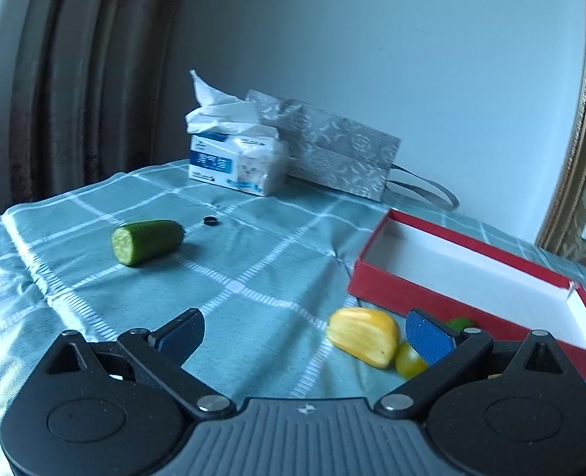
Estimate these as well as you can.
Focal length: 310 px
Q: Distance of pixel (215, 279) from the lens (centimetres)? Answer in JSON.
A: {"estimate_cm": 25.4}
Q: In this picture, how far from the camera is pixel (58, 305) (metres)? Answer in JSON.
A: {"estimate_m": 0.176}
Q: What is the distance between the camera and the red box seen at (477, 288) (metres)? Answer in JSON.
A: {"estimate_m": 0.317}
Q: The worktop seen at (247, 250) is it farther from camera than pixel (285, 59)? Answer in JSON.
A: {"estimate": false}
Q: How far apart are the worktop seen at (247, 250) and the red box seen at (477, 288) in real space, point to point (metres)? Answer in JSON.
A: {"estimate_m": 0.263}
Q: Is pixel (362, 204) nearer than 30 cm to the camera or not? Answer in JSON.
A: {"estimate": false}
